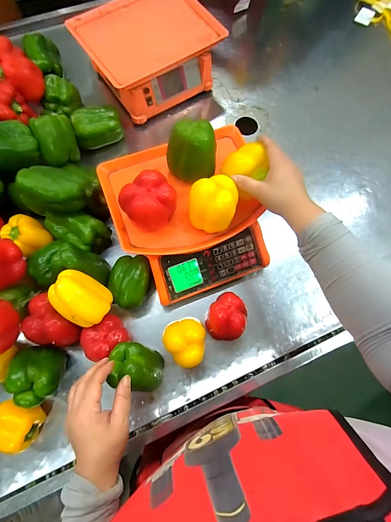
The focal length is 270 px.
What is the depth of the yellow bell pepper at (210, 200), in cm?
44.7
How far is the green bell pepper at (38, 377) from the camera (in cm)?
46.1
